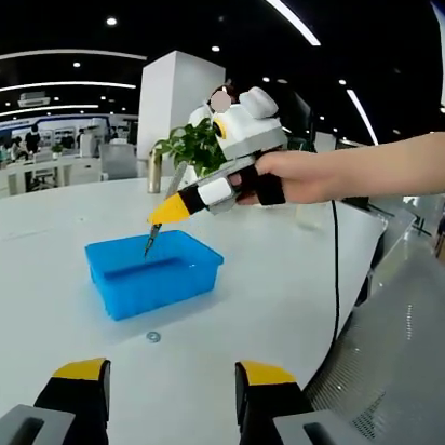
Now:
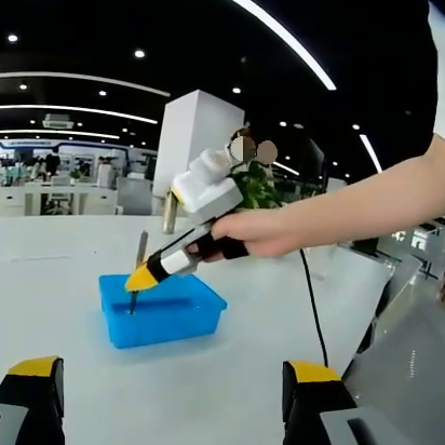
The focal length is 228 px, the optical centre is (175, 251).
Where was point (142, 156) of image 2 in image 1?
[123, 121]
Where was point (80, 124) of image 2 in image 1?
[57, 98]
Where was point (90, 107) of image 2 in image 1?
[65, 80]
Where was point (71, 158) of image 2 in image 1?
[51, 133]
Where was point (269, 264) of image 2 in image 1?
[263, 217]
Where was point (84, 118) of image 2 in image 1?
[61, 91]
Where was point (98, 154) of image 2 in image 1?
[78, 126]
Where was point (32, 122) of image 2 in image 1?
[8, 104]
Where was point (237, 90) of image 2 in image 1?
[216, 48]
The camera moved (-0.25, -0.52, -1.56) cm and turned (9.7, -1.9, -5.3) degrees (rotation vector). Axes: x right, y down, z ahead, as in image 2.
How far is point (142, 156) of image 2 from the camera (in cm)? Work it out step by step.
Match in image 1: (123, 121)
Lens distortion: too large to triangulate
Estimated depth: about 486.8 cm
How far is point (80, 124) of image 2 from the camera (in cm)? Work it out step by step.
Match in image 1: (57, 98)
Lens distortion: too large to triangulate
Estimated depth: about 431.5 cm
